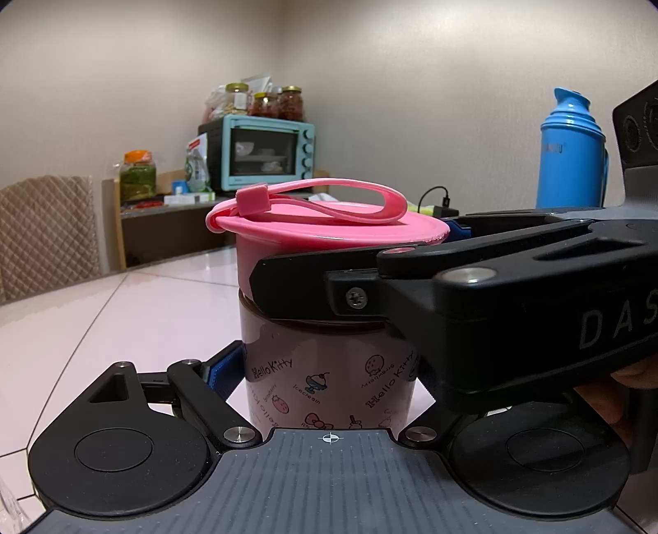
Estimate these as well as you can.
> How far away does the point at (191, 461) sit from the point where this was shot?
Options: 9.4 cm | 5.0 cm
5.0 cm
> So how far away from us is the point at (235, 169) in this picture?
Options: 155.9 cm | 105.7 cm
105.7 cm
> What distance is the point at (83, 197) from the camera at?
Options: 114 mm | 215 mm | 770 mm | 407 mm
770 mm
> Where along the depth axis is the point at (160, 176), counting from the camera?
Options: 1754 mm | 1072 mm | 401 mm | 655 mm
1072 mm
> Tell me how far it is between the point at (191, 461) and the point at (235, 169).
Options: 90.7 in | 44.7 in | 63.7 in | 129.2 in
44.7 in
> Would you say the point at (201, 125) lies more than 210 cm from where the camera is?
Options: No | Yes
No
